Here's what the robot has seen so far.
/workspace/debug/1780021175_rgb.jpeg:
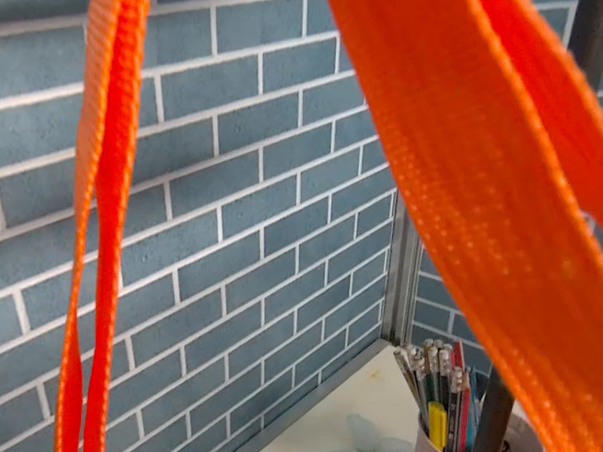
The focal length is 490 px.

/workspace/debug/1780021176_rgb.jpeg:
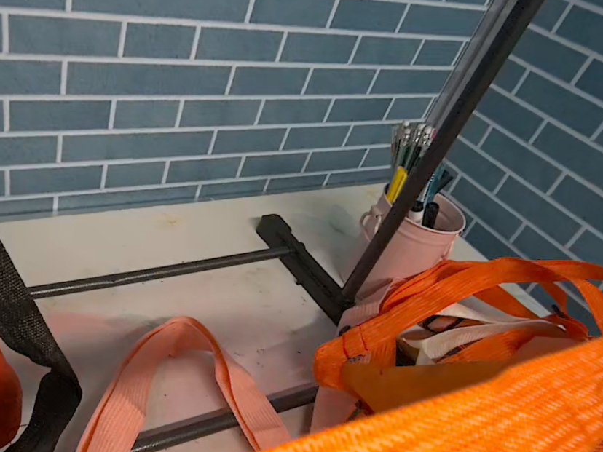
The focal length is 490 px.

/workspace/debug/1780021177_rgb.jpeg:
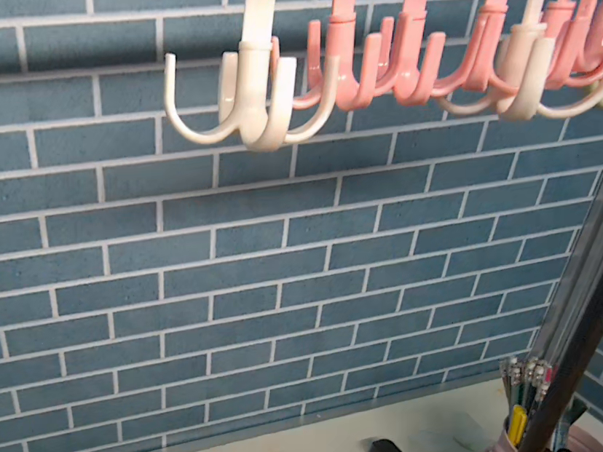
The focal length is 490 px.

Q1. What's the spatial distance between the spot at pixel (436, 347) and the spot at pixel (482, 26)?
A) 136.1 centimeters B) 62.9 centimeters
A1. B

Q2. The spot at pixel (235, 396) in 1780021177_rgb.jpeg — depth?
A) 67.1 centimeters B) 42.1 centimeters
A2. A

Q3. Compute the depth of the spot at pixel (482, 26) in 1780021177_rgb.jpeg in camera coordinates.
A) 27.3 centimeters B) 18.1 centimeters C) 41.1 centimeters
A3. A

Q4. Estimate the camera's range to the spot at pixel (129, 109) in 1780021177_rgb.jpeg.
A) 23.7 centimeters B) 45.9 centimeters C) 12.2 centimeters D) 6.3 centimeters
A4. B

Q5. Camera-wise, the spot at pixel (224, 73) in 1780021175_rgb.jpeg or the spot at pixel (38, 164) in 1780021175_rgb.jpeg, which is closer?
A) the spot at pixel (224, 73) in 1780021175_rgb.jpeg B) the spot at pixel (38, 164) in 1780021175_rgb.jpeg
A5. B

